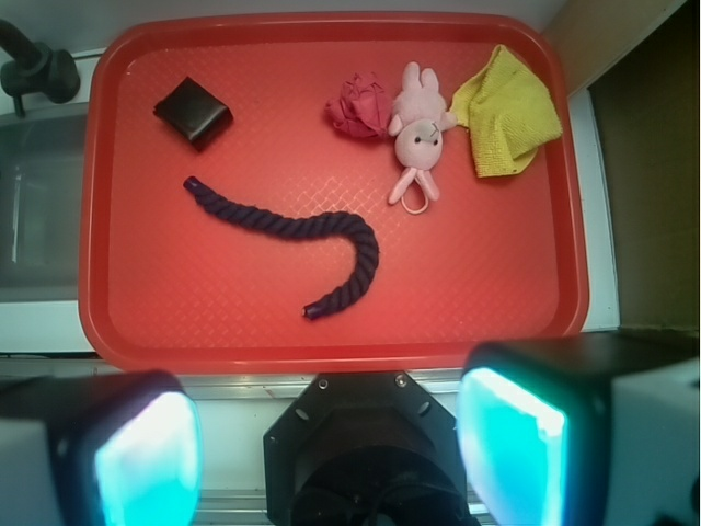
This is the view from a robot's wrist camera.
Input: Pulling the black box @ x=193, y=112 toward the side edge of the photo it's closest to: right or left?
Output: left
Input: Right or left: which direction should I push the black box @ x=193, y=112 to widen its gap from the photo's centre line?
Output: left
